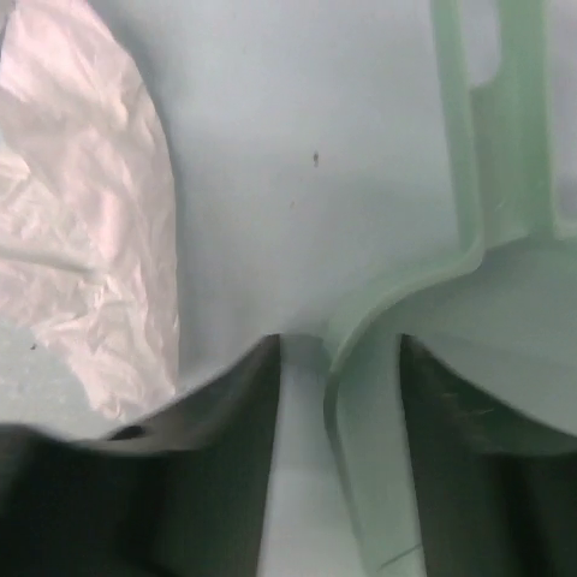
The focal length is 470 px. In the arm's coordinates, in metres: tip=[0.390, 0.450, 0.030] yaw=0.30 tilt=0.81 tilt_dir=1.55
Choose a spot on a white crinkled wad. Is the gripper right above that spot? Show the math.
White crinkled wad: pixel (72, 203)
Going straight down, the gripper lands at: (325, 331)
Offset right in the picture ~ -0.073 m
Offset up in the picture ~ 0.042 m
Picture right, in the arm's axes = (cos(yaw), sin(yaw)) = (cos(0.30), sin(0.30)) = (0.955, 0.296)
Picture up, in the arm's axes = (-sin(yaw), cos(yaw)) = (-0.296, 0.955)
Move = offset right * picture right + offset up * picture up = -0.073 * (0.955, 0.296) + 0.042 * (-0.296, 0.955) = (-0.082, 0.019) m
Target = tip + move = (0.390, 0.450) + (-0.082, 0.019) = (0.308, 0.469) m
Length of the move = sqrt((-0.082)**2 + 0.019**2) = 0.084 m
Lined up (within 0.02 m)? 0.084 >= 0.02, so no
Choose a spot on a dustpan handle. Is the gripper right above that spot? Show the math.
Dustpan handle: pixel (507, 132)
Going straight down, the gripper lands at: (325, 331)
Offset right in the picture ~ 0.068 m
Offset up in the picture ~ 0.068 m
Picture right, in the arm's axes = (cos(yaw), sin(yaw)) = (cos(0.30), sin(0.30)) = (0.955, 0.296)
Picture up, in the arm's axes = (-sin(yaw), cos(yaw)) = (-0.296, 0.955)
Move = offset right * picture right + offset up * picture up = 0.068 * (0.955, 0.296) + 0.068 * (-0.296, 0.955) = (0.045, 0.085) m
Target = tip + move = (0.390, 0.450) + (0.045, 0.085) = (0.435, 0.535) m
Length of the move = sqrt(0.045**2 + 0.085**2) = 0.096 m
Lined up (within 0.02 m)? 0.096 >= 0.02, so no
